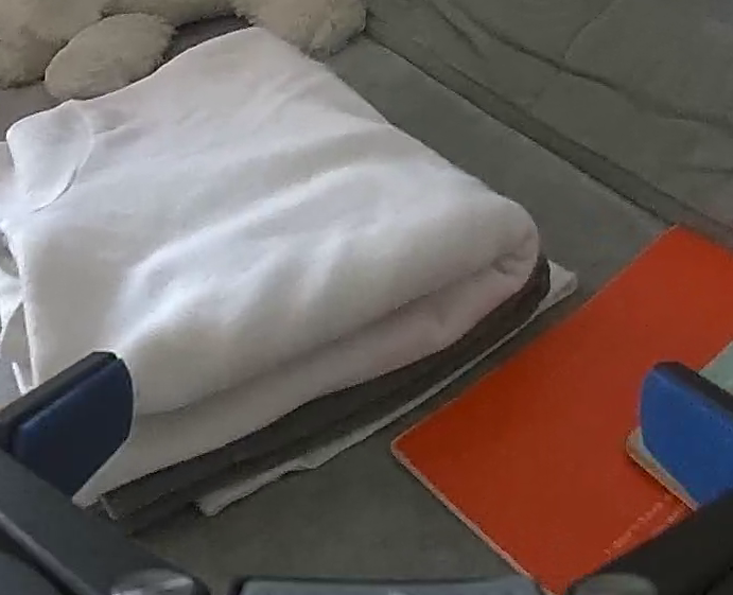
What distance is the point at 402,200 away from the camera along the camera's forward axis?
256 mm

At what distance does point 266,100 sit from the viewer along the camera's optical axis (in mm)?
333

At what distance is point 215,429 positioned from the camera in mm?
228

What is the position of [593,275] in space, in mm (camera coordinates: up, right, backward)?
(8, 91, -309)

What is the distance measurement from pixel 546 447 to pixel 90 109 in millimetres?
264

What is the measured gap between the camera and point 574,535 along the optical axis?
0.736 ft

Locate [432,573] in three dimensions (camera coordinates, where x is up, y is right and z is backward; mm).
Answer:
(-82, 19, -224)

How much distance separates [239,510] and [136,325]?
7.0cm

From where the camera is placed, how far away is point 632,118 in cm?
33.8

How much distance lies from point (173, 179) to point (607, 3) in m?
0.24

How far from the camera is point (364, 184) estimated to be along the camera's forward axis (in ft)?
0.88

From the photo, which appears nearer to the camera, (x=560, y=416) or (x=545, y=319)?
(x=560, y=416)

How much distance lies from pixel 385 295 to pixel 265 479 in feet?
0.24

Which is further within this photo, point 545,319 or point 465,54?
point 465,54

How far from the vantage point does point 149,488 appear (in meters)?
0.23

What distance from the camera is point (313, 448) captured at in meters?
0.26

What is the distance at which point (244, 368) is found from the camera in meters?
0.22

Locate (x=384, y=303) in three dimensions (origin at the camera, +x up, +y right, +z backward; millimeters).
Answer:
(-2, 5, -236)

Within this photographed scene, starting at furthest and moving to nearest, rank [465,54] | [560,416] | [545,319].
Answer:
[465,54] > [545,319] > [560,416]

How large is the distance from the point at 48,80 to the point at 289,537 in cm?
37.8

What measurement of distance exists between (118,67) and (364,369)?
33.0 cm

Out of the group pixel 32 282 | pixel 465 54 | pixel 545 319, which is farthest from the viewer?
pixel 465 54
